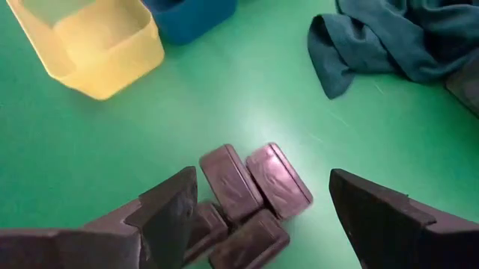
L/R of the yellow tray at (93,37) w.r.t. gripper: left
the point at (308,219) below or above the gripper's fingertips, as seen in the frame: below
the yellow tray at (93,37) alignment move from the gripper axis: left by 22.8 cm / up by 6.7 cm
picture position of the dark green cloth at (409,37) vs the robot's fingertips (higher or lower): higher
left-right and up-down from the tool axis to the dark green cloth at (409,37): right by 18.4 cm / up by 6.5 cm
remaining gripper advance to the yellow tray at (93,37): 28.6 cm
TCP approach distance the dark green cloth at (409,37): 20.5 cm
